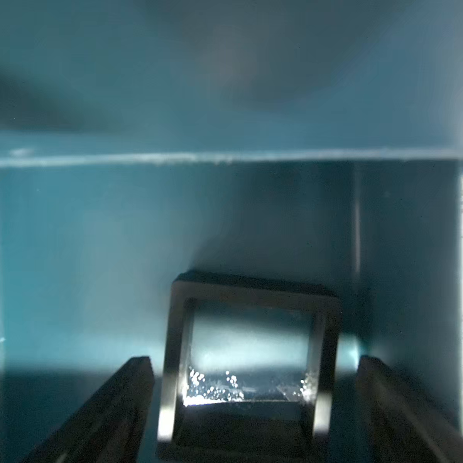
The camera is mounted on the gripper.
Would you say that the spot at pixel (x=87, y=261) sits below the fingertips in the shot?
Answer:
no
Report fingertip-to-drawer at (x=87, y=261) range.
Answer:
9.3 cm
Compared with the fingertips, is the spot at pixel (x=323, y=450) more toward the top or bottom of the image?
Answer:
bottom
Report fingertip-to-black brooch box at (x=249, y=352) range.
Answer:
2.9 cm
